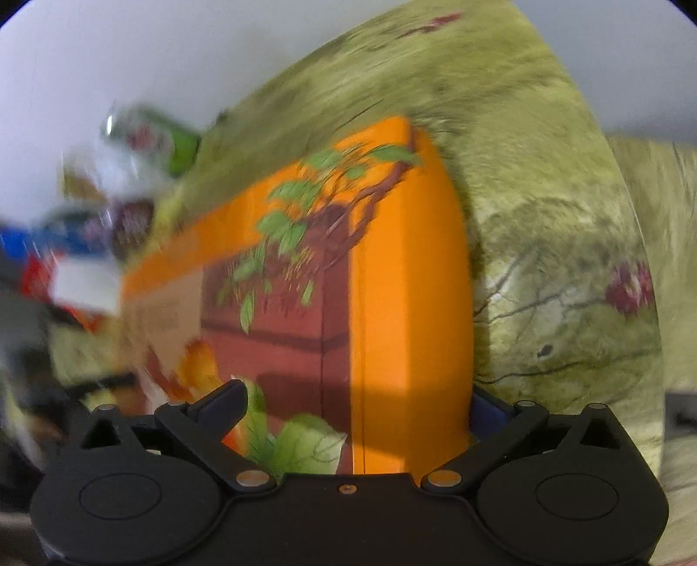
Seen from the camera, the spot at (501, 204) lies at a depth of 16 centimetres.
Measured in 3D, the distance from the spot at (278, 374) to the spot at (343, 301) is 5 centimetres.
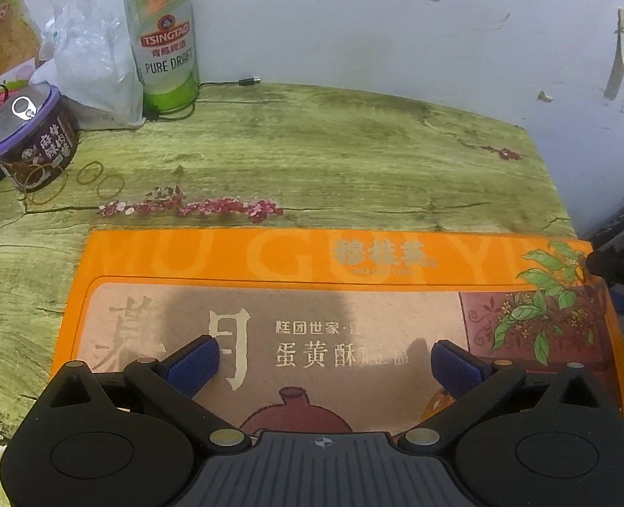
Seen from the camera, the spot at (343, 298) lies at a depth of 18 centimetres.
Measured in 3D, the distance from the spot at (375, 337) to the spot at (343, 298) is 3 centimetres.
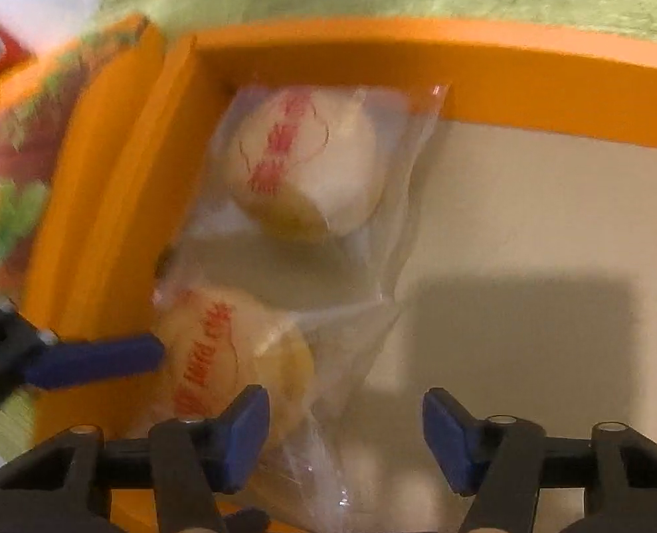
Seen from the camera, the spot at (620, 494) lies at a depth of 6 centimetres.
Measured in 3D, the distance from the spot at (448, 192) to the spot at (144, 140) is 15 centimetres.
